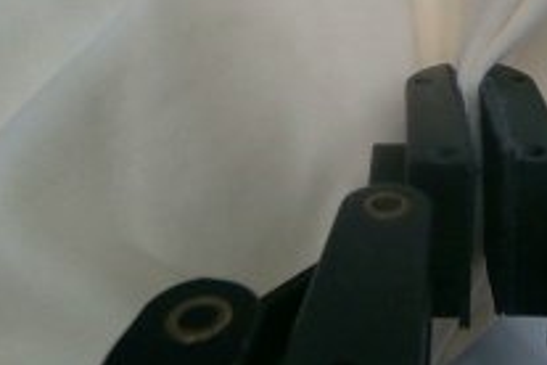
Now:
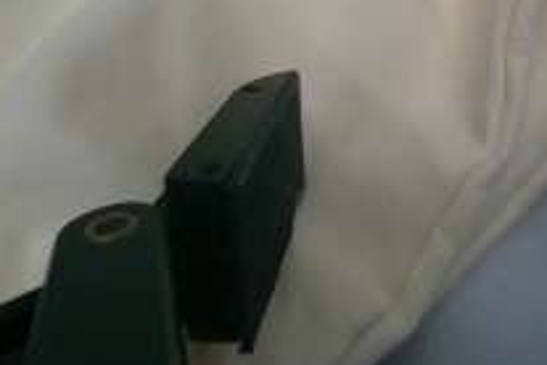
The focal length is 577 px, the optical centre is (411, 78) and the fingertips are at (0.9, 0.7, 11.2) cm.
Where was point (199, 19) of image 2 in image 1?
[161, 99]
